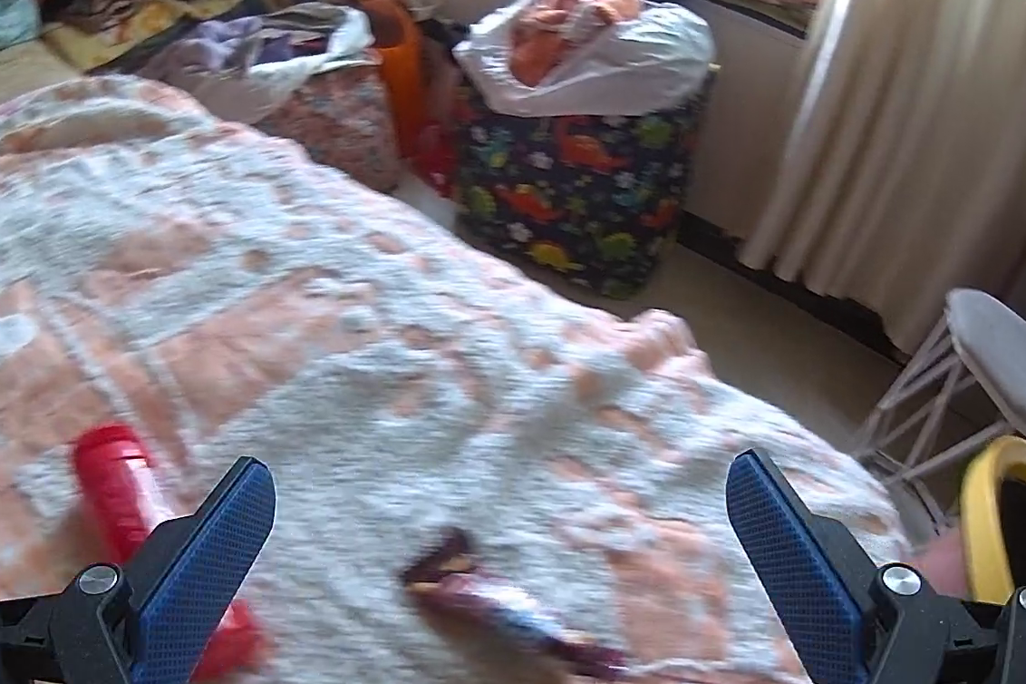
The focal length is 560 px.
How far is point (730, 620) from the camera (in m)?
0.182
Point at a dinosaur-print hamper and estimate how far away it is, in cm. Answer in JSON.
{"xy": [582, 195], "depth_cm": 105.1}
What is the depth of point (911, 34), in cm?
78.3
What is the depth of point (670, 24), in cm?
92.6
